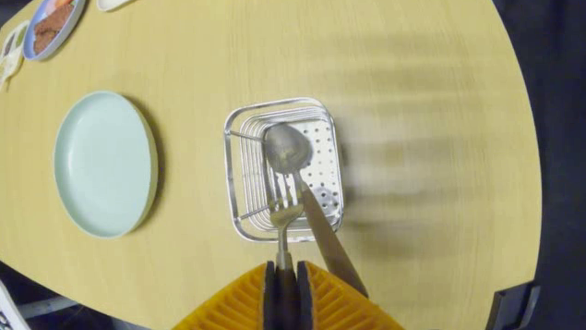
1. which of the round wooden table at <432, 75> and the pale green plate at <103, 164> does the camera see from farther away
the pale green plate
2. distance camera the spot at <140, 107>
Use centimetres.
about 33.4 centimetres
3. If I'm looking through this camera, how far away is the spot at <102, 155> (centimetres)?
about 34.1 centimetres
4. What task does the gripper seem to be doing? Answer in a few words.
Moving a fork at the metal basket
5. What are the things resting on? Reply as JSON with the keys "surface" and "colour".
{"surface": "table", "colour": "light wood"}
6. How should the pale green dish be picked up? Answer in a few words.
Grip its rim, keep it level
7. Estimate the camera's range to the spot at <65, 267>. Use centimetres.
about 38.4 centimetres
